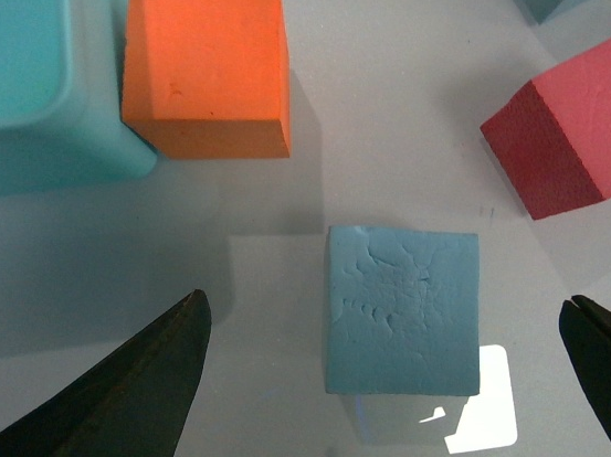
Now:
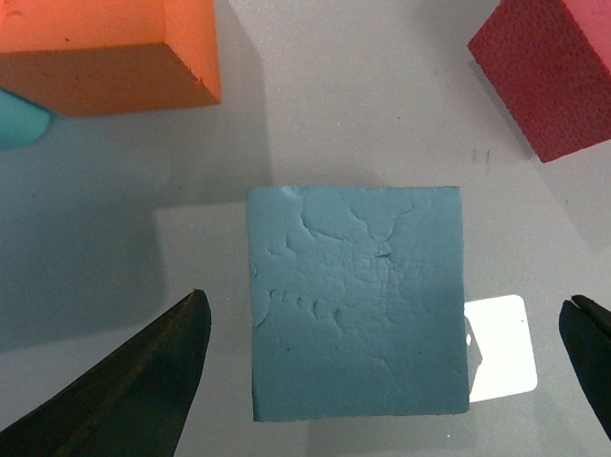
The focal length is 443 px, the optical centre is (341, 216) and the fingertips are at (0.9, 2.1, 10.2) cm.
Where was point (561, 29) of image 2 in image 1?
[550, 130]
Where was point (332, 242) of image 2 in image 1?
[388, 267]
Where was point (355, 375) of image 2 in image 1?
[400, 363]
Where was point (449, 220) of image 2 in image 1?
[470, 257]
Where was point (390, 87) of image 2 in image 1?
[418, 154]
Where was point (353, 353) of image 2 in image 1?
[399, 347]
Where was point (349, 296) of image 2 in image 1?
[398, 306]
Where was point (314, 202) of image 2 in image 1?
[377, 238]
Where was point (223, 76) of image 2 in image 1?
[292, 136]
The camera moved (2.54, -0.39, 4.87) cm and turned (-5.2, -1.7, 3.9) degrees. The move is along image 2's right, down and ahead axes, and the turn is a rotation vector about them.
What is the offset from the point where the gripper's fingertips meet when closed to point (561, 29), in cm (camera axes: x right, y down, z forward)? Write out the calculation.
Match in image 1: (550, 130)
Lens distortion: small
With the camera's turn undone = (550, 130) rotated by (5.2, 1.7, -3.9) degrees = (564, 71)
Parallax in y = 71 - 29 = 42 px
Pixels from centre = 71 - 216 = -145 px
Depth = (focal length * move down - pixels from centre * move ahead) / parallax = (443 * (-0.39) - (-145) * 4.87) / 42 = (-172.77 - (-706.15)) / 42 = 533.38 / 42 = 12.7 cm
Right of the camera = (x - centre x) * depth / focal length = (561 - 341) * 12.7 / 443 = 6.3 cm
Down from the camera = (y - centre y) * depth / focal length = (29 - 216) * 12.7 / 443 = -5.4 cm
Offset = (right, down, depth) - fingertips = (6.3, -5.4, 12.7) - (0.9, 2.1, 10.2) = (5.4, -7.5, 2.5) cm
Is that point where the fingertips would close? no
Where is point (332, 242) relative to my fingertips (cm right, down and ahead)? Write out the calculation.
Match in image 1: (388, 267)
Lens distortion: small
With the camera's turn undone = (388, 267) rotated by (5.2, 1.7, -3.9) degrees = (403, 223)
Parallax in x = 403 - 332 = 71 px
Pixels from centre = 403 - 341 = 62 px
Depth = (focal length * move right - pixels from centre * move ahead) / parallax = (443 * 2.54 - 62 * 4.87) / 71 = (1125.22 - 301.94) / 71 = 823.28 / 71 = 11.6 cm
Right of the camera = (x - centre x) * depth / focal length = (332 - 341) * 11.6 / 443 = -0.2 cm
Down from the camera = (y - centre y) * depth / focal length = (242 - 216) * 11.6 / 443 = 0.7 cm
Offset = (right, down, depth) - fingertips = (-0.2, 0.7, 11.6) - (0.9, 2.1, 10.2) = (-1.1, -1.4, 1.4) cm
Is that point where the fingertips would close? no
